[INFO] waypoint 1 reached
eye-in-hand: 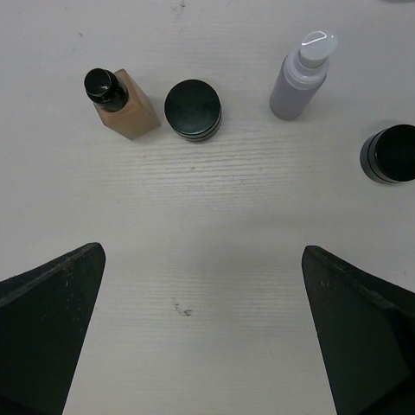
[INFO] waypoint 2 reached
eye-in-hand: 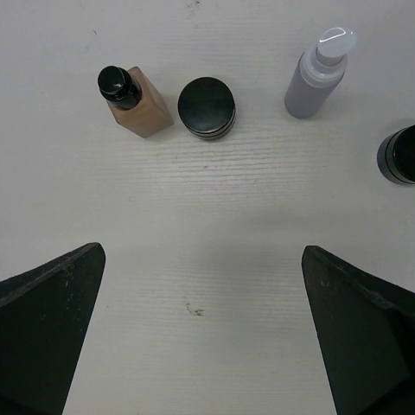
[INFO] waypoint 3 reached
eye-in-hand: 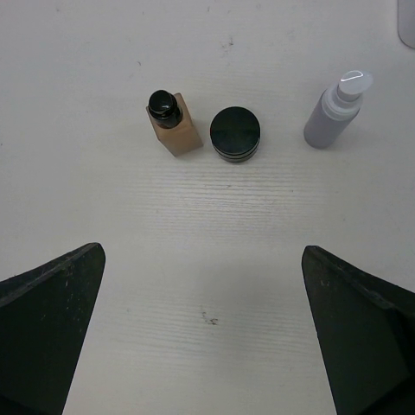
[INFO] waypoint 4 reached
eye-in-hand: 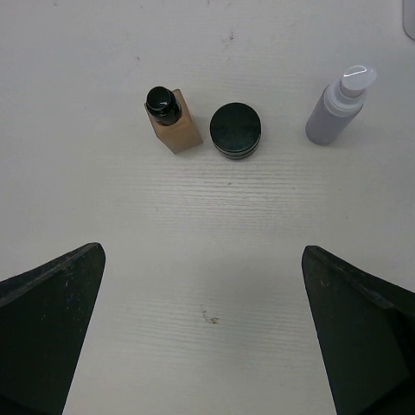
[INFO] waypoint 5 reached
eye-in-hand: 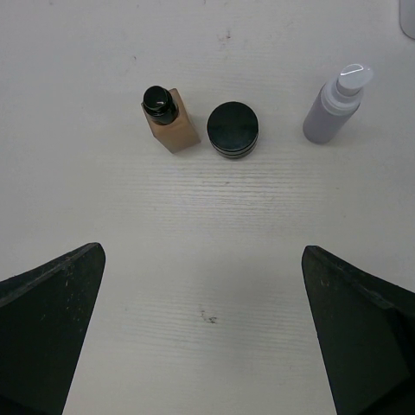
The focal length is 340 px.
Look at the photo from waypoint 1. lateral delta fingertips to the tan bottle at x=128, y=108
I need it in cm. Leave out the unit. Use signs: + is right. -5.6
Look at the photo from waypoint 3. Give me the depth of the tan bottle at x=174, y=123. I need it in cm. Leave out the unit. 26.2
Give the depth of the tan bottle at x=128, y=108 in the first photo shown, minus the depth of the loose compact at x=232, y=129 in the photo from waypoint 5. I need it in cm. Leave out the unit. -5.5
